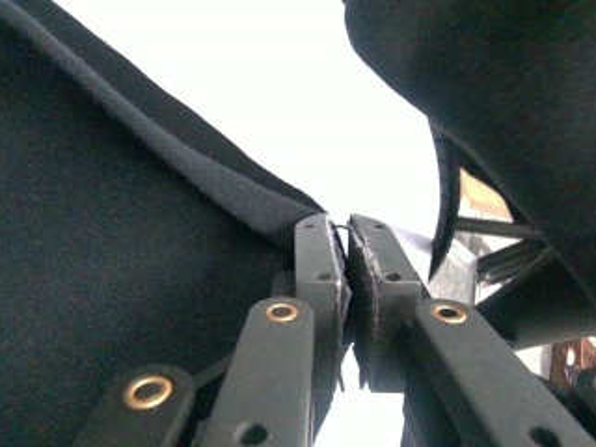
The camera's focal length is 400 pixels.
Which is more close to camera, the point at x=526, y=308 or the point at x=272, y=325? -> the point at x=272, y=325
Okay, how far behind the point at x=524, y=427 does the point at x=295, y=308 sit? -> 2.5 cm
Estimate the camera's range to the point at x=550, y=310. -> 32.0 cm
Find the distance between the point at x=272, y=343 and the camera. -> 6.0 cm
